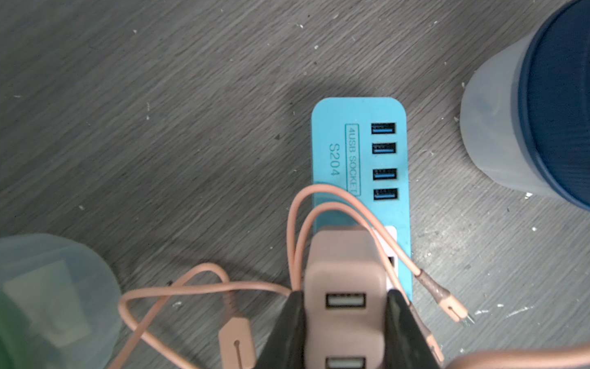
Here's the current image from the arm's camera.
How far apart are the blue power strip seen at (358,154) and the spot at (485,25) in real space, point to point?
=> 124 millimetres
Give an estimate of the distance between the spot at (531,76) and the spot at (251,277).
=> 166 millimetres
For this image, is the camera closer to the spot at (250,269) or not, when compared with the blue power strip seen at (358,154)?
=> No
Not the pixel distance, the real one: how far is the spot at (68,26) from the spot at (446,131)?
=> 215 millimetres
